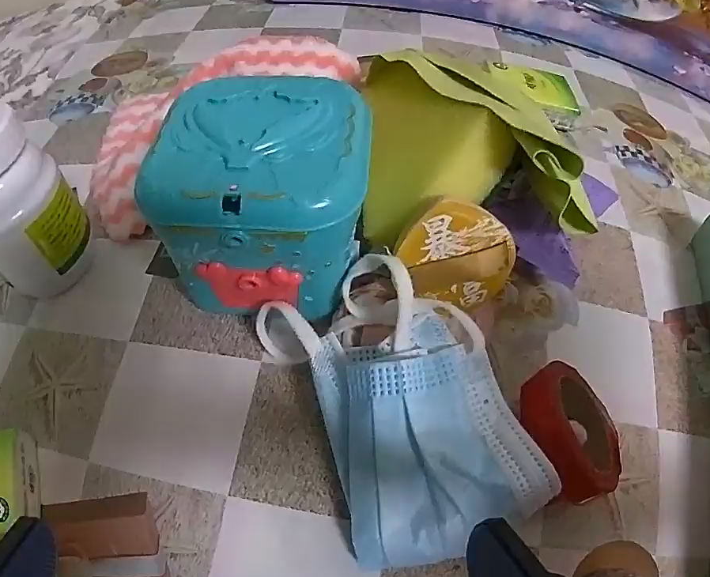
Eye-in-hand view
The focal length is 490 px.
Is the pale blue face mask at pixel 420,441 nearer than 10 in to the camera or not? Yes.
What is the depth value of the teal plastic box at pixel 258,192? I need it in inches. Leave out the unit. 6.0
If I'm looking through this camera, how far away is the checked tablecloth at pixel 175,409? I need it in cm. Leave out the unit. 19.8
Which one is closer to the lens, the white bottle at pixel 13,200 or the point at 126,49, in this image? white bottle at pixel 13,200
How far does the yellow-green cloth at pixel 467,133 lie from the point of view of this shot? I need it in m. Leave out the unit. 0.183
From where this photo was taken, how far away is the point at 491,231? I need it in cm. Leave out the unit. 18.6
